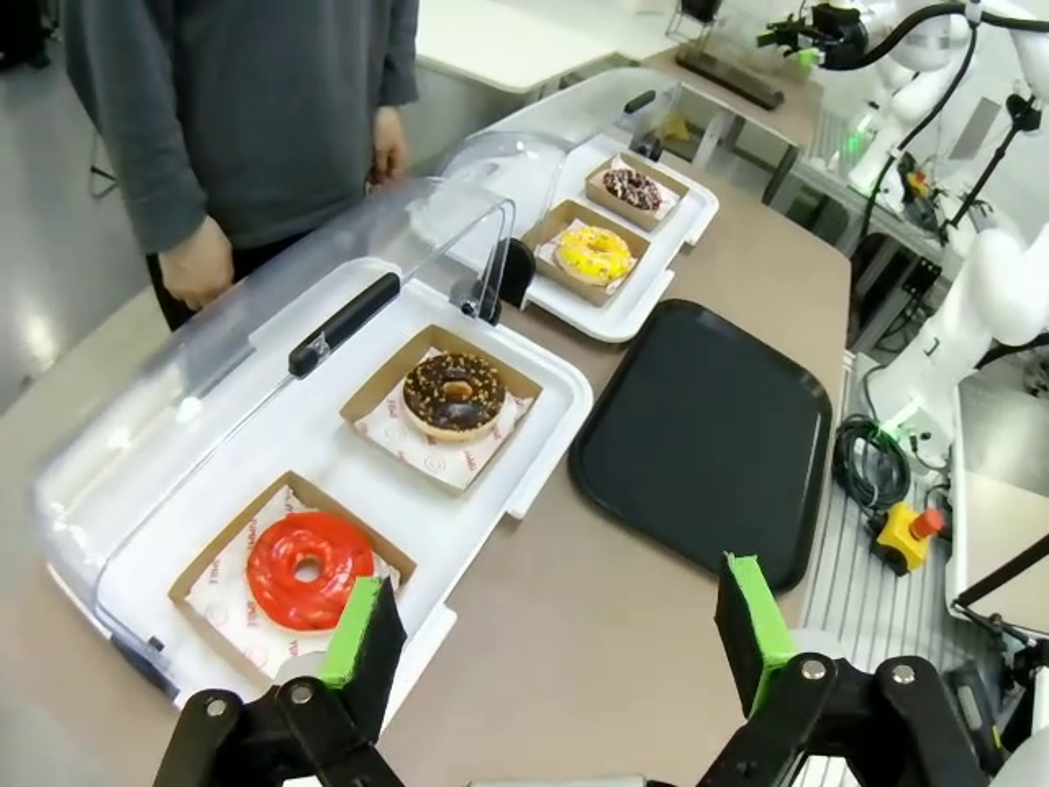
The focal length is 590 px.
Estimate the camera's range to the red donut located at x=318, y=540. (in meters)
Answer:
0.411 m
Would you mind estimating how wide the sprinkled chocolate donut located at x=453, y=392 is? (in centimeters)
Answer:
9.0 cm
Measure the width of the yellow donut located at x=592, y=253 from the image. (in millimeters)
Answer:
91 mm
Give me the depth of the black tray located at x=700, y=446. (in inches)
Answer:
23.9 in
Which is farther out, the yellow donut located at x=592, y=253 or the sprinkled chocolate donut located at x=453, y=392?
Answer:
the yellow donut
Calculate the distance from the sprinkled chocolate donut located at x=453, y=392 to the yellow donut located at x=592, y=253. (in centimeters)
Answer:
28.7 cm
